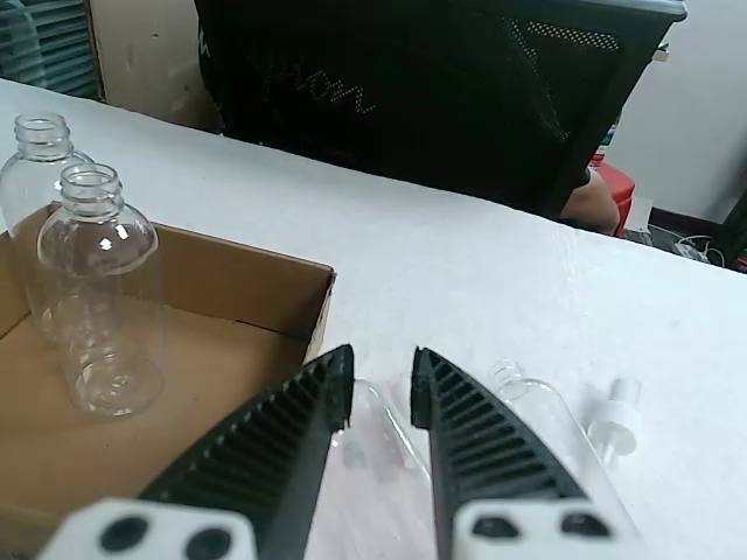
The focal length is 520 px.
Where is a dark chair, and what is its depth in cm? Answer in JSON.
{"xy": [444, 93], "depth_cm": 54.1}
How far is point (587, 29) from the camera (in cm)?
44.6
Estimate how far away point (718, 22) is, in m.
1.962
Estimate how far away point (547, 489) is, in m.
0.089
